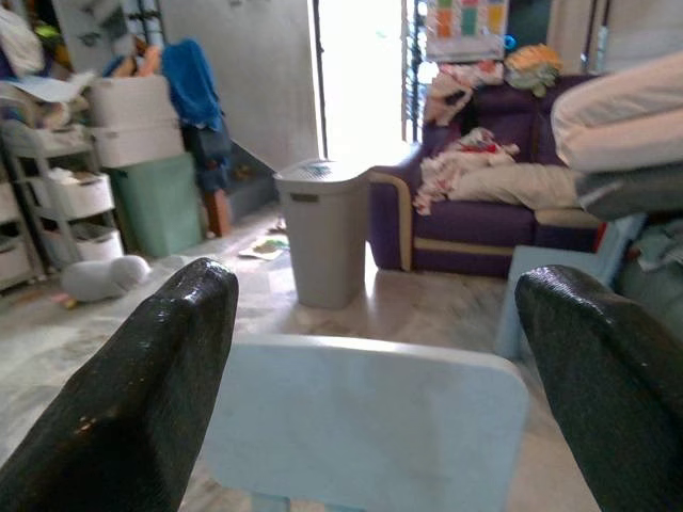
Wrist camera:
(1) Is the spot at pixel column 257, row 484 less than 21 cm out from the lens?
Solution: No
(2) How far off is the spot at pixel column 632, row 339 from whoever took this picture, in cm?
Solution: 6.8 cm
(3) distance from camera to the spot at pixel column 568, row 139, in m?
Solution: 0.817 m
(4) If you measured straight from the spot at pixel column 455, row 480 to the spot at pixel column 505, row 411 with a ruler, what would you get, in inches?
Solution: 3.7 in
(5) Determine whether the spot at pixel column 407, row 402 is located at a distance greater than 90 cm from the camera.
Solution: No
